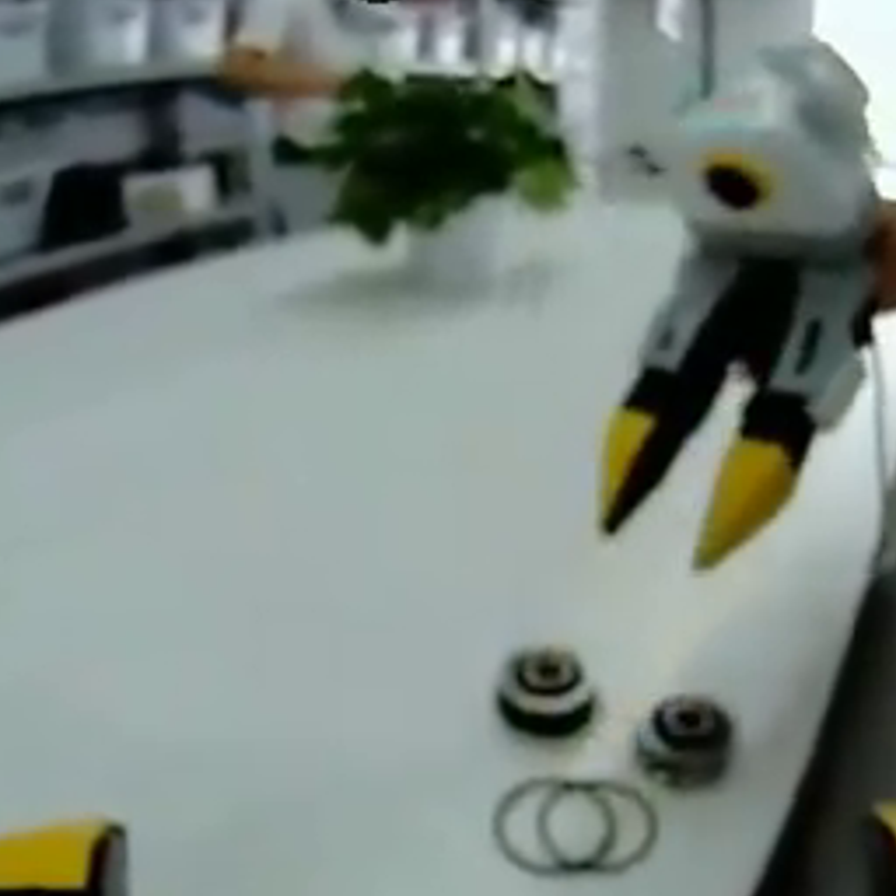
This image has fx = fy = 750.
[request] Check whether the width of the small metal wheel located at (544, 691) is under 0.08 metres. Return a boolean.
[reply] true
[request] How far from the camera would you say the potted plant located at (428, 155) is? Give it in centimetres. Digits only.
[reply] 85.2
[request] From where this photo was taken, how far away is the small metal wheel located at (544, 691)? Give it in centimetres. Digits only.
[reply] 29.5
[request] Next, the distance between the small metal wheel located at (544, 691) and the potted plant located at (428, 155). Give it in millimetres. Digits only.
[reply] 744
